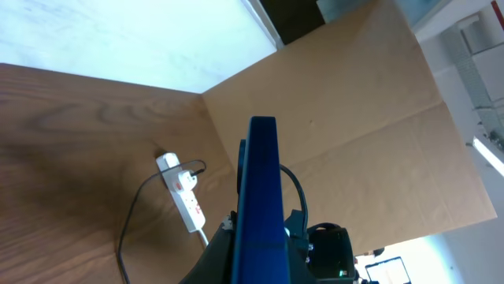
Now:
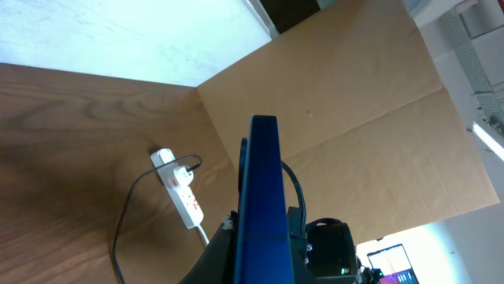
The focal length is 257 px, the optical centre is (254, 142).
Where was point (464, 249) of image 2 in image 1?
[463, 264]
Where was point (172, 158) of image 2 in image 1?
[177, 162]
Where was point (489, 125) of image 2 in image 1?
[489, 140]
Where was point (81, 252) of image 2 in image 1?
[89, 250]
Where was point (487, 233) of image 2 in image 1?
[487, 248]
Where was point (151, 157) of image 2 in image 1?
[157, 161]
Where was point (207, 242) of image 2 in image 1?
[207, 243]
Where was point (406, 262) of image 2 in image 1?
[405, 275]
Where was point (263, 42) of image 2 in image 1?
[268, 52]
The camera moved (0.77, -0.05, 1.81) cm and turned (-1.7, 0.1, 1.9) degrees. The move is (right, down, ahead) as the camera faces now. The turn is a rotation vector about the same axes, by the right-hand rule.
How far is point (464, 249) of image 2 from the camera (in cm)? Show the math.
In image 1: (463, 264)
Lens distortion: small
Corrected for the turn = (463, 264) rotated by (1.7, -0.1, -1.9) degrees = (463, 248)
Parallax in x = 463 - 464 = -1 px, too small to triangulate
Depth ≈ 300.8 cm
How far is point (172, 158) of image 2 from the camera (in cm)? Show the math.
In image 1: (177, 162)
Lens distortion: small
Corrected for the turn = (177, 162) rotated by (1.7, -0.1, -1.9) degrees = (177, 157)
Parallax in x = 177 - 172 = 5 px, too small to triangulate
Depth ≈ 65.1 cm
